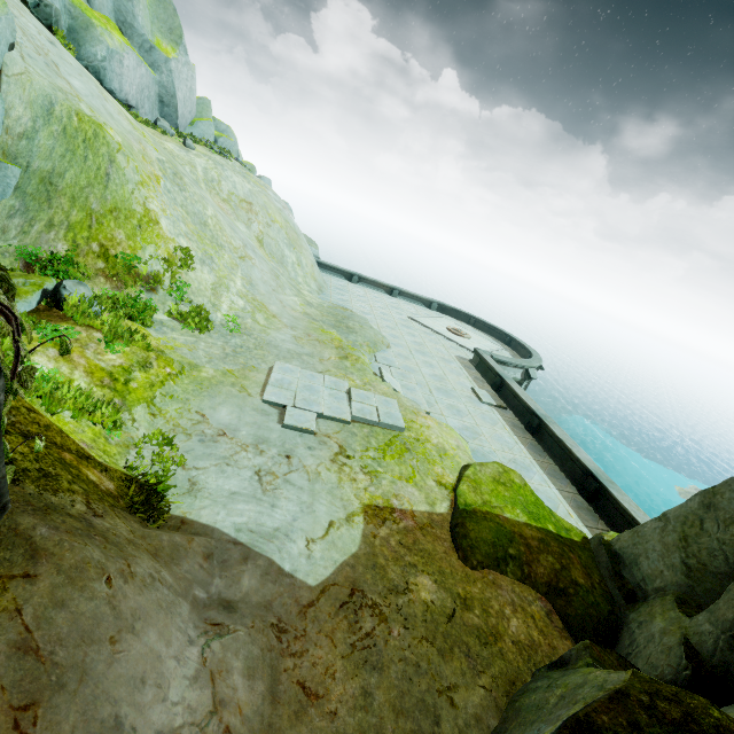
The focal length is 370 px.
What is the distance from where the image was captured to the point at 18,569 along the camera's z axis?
8.20 feet

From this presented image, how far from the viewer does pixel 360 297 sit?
2712 cm

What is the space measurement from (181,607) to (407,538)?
423 centimetres

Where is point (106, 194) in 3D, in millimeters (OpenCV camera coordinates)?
(-7759, -5133, 10914)

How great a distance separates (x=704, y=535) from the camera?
6.72m

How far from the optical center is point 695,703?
3.70 metres

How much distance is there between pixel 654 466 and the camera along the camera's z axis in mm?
48031

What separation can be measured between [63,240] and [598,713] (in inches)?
569

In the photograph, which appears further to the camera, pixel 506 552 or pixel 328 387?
pixel 328 387

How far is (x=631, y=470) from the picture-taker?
46.5 m

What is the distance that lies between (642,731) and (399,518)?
14.4 feet

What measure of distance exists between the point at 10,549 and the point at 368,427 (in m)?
8.00

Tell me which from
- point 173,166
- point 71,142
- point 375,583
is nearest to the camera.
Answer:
point 375,583

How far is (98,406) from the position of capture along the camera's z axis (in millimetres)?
6617

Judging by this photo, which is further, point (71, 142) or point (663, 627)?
point (71, 142)

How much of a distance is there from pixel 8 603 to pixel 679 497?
2221 inches

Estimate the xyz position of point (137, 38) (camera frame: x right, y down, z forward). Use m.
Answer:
(-12.76, -18.23, 20.36)

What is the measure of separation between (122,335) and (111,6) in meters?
22.8

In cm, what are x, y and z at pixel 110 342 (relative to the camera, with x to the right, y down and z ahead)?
(-545, -52, 781)

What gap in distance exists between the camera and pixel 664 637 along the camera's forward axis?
5.78m

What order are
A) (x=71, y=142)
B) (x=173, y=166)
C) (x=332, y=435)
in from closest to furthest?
1. (x=332, y=435)
2. (x=71, y=142)
3. (x=173, y=166)

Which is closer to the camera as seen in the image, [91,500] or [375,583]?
[91,500]

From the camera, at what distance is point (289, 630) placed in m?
4.84
